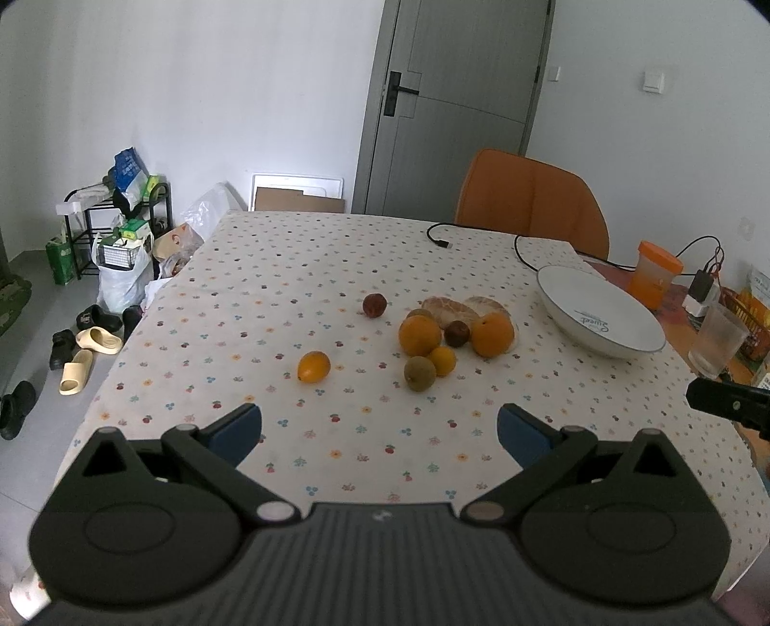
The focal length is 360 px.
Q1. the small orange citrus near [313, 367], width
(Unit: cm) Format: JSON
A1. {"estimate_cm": 2.6}

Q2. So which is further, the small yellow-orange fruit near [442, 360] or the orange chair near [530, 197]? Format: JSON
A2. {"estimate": "orange chair"}

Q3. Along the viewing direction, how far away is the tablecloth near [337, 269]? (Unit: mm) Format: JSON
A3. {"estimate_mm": 430}

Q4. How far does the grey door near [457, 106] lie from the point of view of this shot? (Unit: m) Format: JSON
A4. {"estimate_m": 1.493}

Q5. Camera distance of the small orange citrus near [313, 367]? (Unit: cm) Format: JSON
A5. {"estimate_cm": 26.6}

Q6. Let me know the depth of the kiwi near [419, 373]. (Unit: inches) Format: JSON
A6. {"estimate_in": 10.9}

